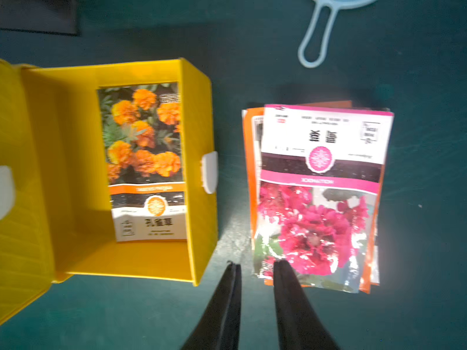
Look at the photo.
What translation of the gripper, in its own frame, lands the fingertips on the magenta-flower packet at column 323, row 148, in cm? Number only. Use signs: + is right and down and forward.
[5.6, -2.4, 10.3]
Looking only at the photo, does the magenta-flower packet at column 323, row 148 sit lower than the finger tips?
no
